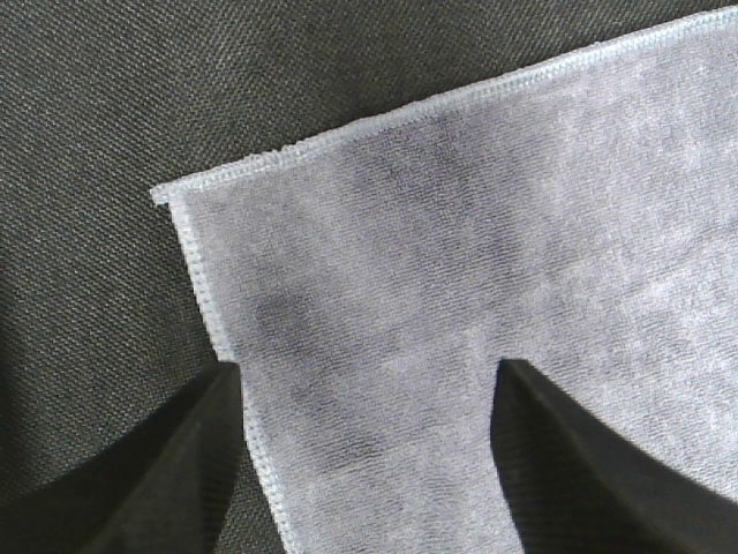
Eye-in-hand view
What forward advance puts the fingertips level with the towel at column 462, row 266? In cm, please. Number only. 8.1
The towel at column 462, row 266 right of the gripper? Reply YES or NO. YES.
